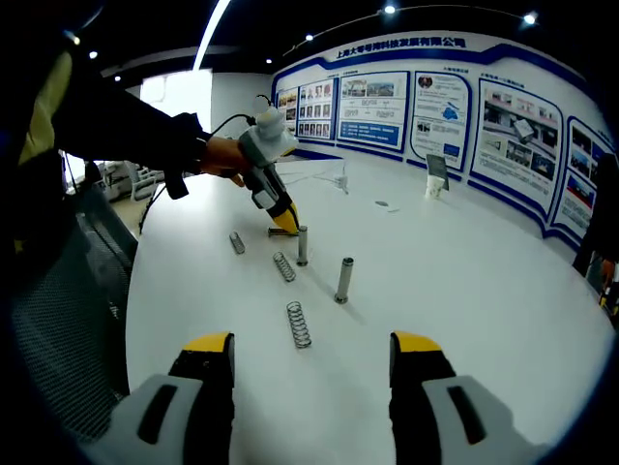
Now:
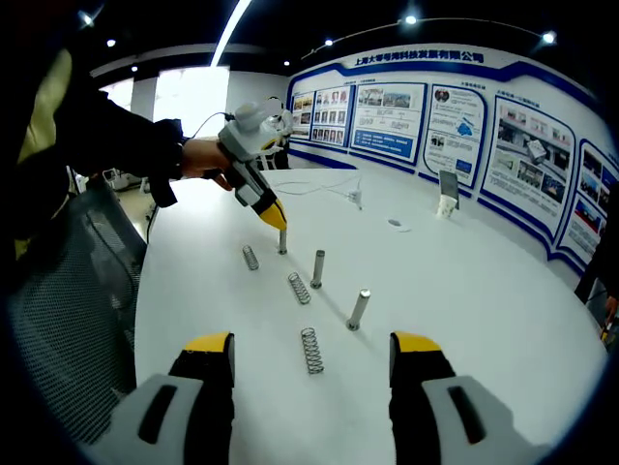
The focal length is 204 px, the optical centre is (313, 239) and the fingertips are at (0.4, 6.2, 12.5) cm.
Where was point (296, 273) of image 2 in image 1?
[280, 252]
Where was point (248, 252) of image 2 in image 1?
[234, 238]
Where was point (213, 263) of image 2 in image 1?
[202, 251]
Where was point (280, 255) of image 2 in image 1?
[265, 238]
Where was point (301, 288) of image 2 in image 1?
[286, 266]
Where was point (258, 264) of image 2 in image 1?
[244, 248]
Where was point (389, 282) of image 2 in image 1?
[378, 260]
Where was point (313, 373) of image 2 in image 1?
[301, 347]
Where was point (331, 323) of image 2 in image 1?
[318, 298]
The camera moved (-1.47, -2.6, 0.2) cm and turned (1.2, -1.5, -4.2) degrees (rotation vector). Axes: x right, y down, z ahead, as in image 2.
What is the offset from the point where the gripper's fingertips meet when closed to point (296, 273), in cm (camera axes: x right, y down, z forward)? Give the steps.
Match in image 1: (280, 252)
Lens distortion: small
Corrected for the turn = (280, 252) rotated by (-1.2, 1.5, 4.2) degrees = (284, 254)
Shift in y = 254 - 273 = -19 px
Pixels from centre = 254 - 239 = 15 px
Depth = (focal length * move down - pixels from centre * move ahead) / shift = (204 * (-2.6) - 15 * 0.2) / (-19) = (-530.4 - 3) / (-19) = -533.4 / (-19) = 28.1 cm
Right of the camera = (x - centre x) * depth / focal length = (296 - 313) * 28.1 / 204 = -2.3 cm
Down from the camera = (y - centre y) * depth / focal length = (273 - 239) * 28.1 / 204 = 4.7 cm
Offset = (right, down, depth) - fingertips = (-2.3, 4.7, 28.1) - (0.4, 6.2, 12.5) = (-2.7, -1.5, 15.6) cm
Between the fingers? no
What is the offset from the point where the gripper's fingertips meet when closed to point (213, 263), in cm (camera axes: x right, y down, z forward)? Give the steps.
Match in image 1: (202, 251)
Lens distortion: too large to triangulate
Estimated depth: about 30.0 cm
Right of the camera: about -16.1 cm
Down from the camera: about 4.0 cm
Offset = (right, down, depth) - fingertips = (-16.1, 4.0, 30.0) - (0.4, 6.2, 12.5) = (-16.5, -2.2, 17.5) cm
Between the fingers? no
